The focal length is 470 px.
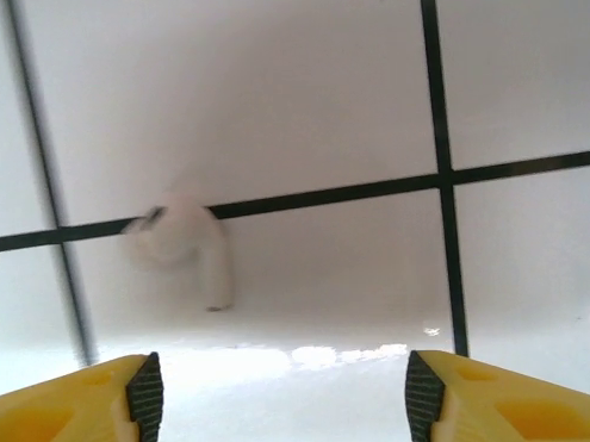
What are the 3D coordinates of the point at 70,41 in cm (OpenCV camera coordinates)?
(-5.4, -4.4, 11.0)

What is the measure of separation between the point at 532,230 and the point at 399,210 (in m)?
0.035

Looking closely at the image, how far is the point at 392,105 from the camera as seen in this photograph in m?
0.116

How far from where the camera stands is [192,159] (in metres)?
0.116

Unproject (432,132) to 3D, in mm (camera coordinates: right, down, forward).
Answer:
(34, -22, 118)

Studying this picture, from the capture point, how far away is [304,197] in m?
0.119

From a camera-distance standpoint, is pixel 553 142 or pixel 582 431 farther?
pixel 553 142

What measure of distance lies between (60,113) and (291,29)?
6.1 centimetres

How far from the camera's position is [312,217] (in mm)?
120

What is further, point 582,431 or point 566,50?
point 566,50

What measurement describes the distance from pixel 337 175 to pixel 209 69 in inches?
1.62

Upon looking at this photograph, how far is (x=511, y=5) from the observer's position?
0.113 m

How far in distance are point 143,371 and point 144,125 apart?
5.9cm

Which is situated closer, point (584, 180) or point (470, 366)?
point (470, 366)

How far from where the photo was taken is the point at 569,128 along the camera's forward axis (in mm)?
119

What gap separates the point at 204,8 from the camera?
0.360ft

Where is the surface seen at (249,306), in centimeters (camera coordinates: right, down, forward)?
(-1.2, 2.2, 12.4)

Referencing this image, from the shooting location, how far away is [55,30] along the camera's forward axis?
0.109 m

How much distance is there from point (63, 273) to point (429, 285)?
9.6 cm

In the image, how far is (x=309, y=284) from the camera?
0.124 m

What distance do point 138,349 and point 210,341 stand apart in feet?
0.064
